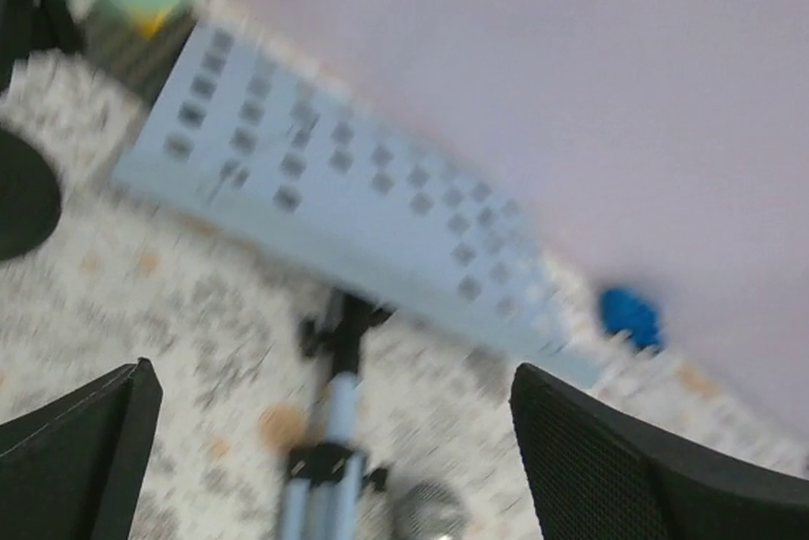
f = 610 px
What is the fingertip distance to the microphone near [435, 517] in centimetres? Digits only.
31.8

